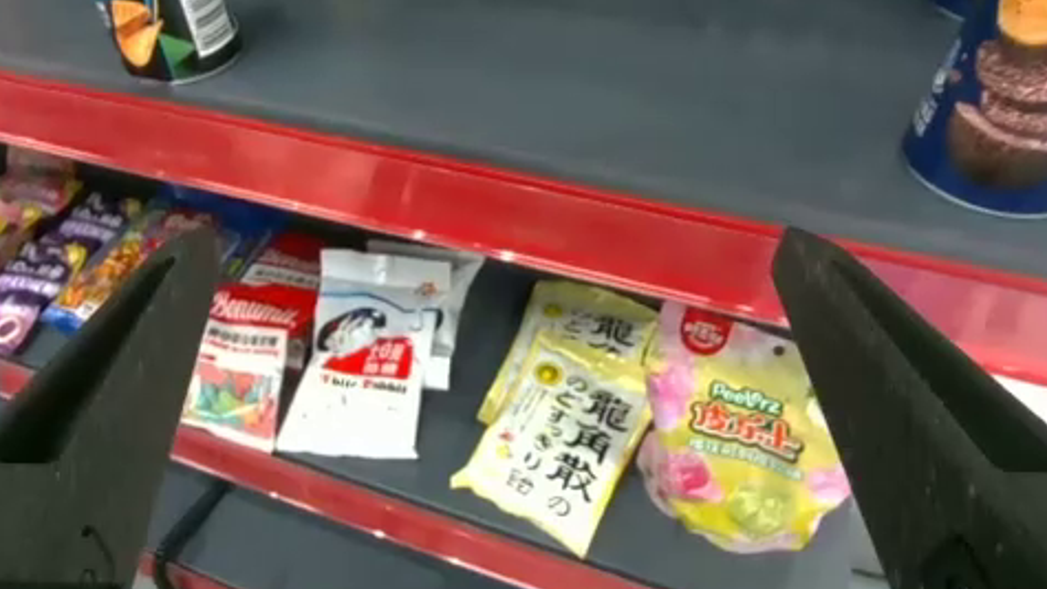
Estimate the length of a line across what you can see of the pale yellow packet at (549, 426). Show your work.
Real span ≈ 11.8 cm
Edges: (508, 404), (624, 468)
Span in pixels = √((624 − 508)² + (468 − 404)²) = 132 px
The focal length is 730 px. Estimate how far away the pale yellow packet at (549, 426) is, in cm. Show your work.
Distance from the camera = focal length × real span ÷ span in pixels = 730 × 11.8 ÷ 132 = 65.3 cm
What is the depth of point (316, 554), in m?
1.039
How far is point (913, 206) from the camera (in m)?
0.281
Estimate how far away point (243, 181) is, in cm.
36.6
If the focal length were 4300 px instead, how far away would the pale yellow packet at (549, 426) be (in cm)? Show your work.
Distance from the camera = focal length × real span ÷ span in pixels = 4300 × 11.8 ÷ 132 = 384.4 cm
